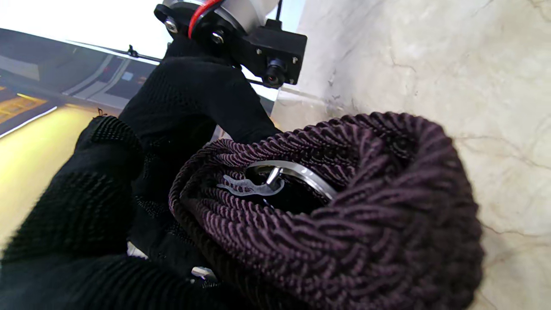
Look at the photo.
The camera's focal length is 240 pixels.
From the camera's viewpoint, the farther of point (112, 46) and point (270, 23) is point (112, 46).
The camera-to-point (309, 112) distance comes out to 47.9 centimetres.
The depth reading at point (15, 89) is 64.4 centimetres.
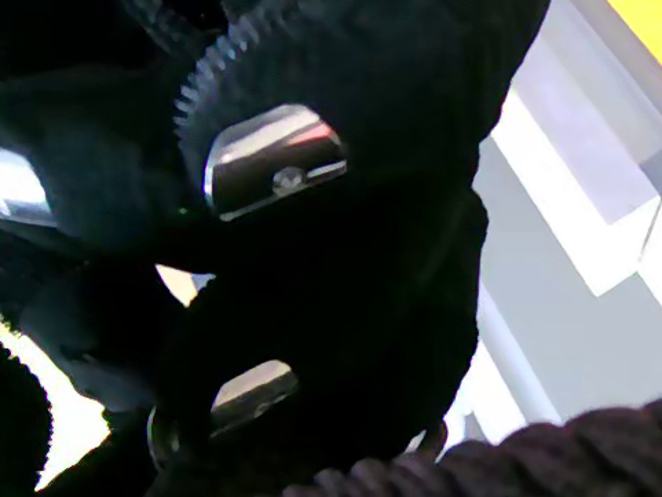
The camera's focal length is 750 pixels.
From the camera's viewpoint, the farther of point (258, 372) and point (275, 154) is point (258, 372).
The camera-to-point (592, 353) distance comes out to 42.1 centimetres.
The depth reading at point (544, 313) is 44.8 centimetres.
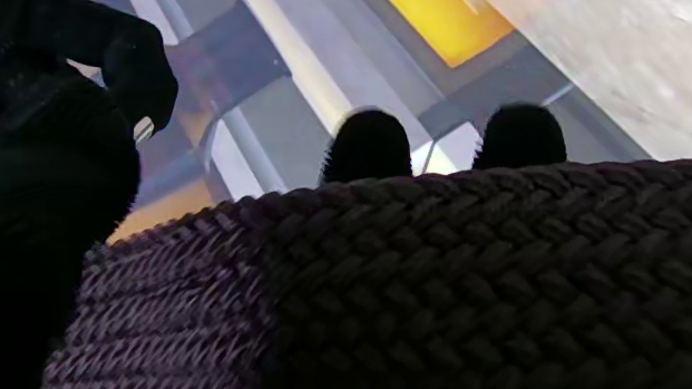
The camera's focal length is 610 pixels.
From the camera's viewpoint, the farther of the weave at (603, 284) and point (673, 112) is point (673, 112).
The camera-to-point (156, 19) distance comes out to 64.5 centimetres.
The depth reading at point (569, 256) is 7.5 centimetres.
